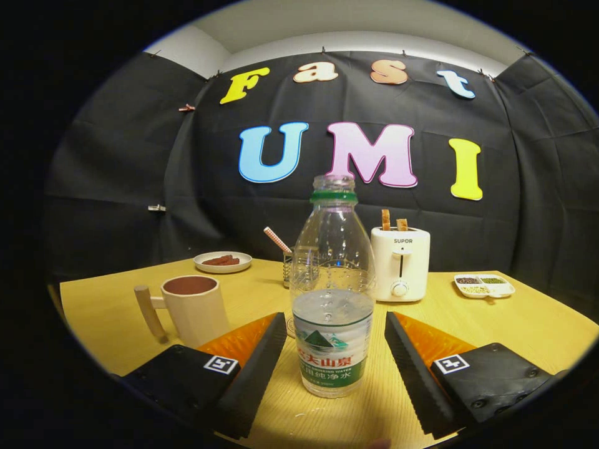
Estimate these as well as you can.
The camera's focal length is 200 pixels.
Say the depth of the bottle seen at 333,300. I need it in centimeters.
Roughly 12.0 cm from the viewpoint.
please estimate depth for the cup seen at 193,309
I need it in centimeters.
Around 17.2 cm.
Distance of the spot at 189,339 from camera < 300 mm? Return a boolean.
true
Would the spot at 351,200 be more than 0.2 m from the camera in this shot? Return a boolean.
false
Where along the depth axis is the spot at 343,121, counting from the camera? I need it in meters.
I'd say 0.717 m.
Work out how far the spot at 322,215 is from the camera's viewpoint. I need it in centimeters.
It's about 13.7 cm away.
